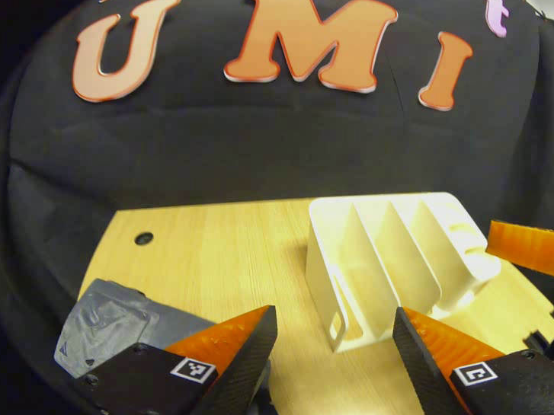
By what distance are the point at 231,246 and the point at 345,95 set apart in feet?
1.656

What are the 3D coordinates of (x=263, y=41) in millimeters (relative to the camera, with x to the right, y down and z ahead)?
(-60, -418, 428)

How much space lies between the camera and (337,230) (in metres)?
0.444

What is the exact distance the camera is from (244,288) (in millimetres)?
453

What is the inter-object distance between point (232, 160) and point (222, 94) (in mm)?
200

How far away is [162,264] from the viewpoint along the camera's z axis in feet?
1.649

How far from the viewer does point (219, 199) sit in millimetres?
704

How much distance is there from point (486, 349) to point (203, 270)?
50.5 centimetres

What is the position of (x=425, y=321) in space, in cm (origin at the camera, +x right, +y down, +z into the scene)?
(7.6, 7.1, 9.9)

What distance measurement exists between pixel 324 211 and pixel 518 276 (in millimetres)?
582

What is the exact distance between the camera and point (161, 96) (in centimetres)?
48.7

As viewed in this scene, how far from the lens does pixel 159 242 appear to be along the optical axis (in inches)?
22.23

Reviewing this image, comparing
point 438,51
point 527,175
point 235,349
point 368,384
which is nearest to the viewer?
point 235,349

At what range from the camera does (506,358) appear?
42 mm

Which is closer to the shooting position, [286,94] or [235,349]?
[235,349]

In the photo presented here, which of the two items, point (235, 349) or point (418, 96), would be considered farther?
point (418, 96)

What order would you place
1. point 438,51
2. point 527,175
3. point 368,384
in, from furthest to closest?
point 527,175
point 438,51
point 368,384

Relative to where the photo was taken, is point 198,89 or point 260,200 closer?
point 198,89

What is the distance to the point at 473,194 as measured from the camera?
0.817 metres

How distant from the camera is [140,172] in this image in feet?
1.998

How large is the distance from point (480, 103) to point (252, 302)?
974mm

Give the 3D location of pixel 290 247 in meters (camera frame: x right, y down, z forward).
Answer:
(0.030, 0.103, 0.555)

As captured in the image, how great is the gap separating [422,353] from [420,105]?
28.75 inches
